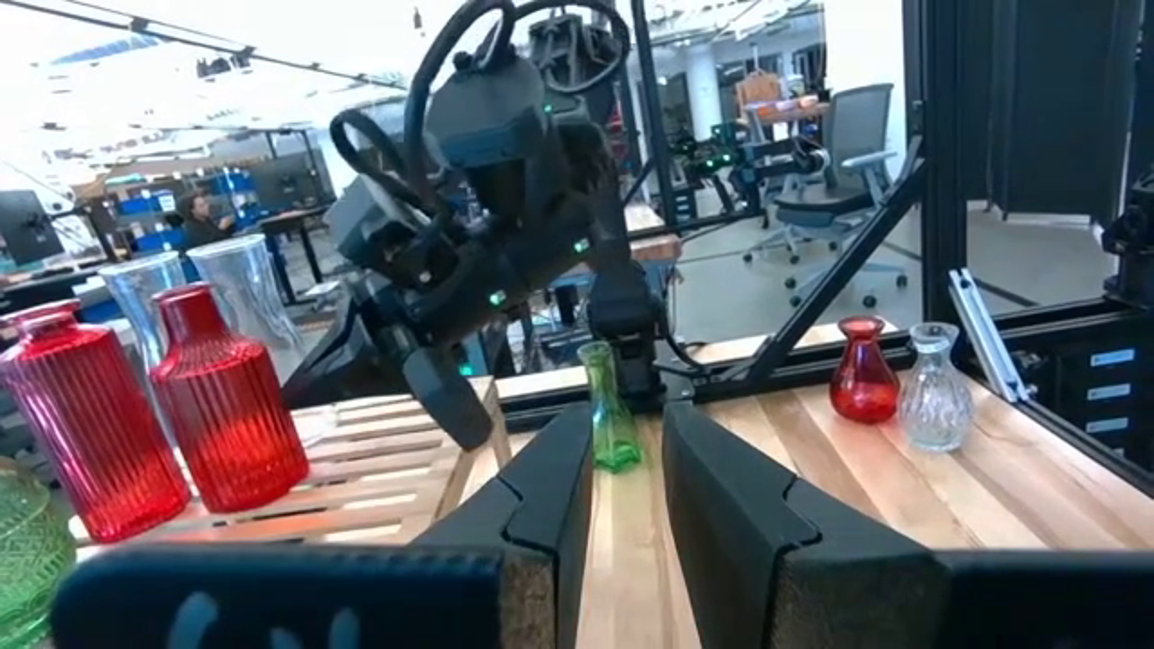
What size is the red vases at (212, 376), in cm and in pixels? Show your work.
Real size ≈ 13.0 cm
Edges: (179, 289), (262, 504)
Apparent size = sqrt((262 - 179)^2 + (504 - 289)^2) = 230 px
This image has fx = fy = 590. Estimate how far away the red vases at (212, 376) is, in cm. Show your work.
Depth = focal length * real size / apparent size = 590 * 13.0 / 230 = 33.3 cm
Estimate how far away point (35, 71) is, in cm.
403.2
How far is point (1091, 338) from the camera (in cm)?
66.4
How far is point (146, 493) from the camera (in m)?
0.332
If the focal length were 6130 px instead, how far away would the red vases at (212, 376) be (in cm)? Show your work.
Depth = focal length * real size / apparent size = 6130 * 13.0 / 230 = 346.5 cm
